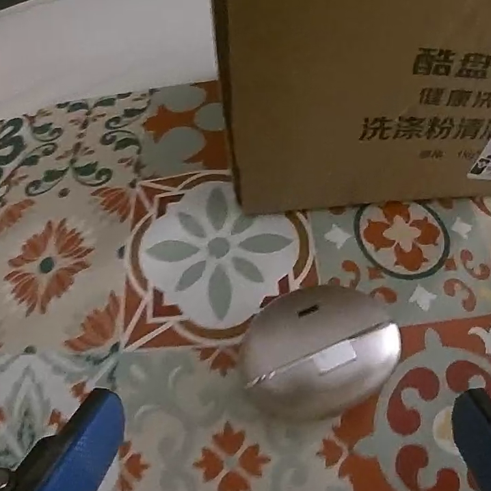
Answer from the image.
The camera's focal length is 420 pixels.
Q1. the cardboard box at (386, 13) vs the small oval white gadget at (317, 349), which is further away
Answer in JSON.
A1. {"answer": "small oval white gadget"}

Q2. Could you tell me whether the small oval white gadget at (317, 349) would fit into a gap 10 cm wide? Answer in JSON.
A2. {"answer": true}

